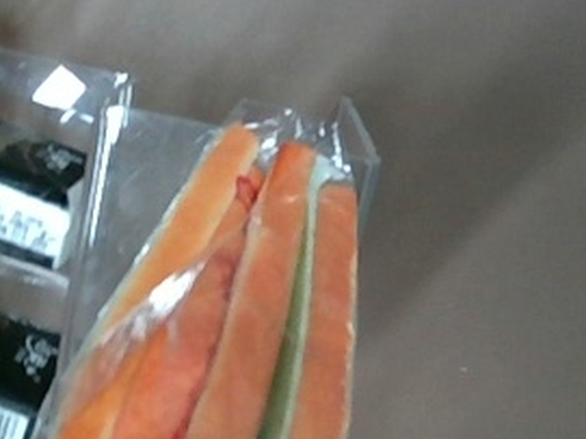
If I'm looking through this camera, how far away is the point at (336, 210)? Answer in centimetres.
roughly 20.7 centimetres

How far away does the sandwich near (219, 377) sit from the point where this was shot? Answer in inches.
roughly 6.1 inches

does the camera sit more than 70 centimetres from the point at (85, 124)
no

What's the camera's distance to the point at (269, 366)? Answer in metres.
roughly 0.160 metres

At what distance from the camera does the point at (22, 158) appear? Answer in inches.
roughly 9.8 inches

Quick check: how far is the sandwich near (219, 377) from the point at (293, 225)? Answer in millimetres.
roughly 50 millimetres

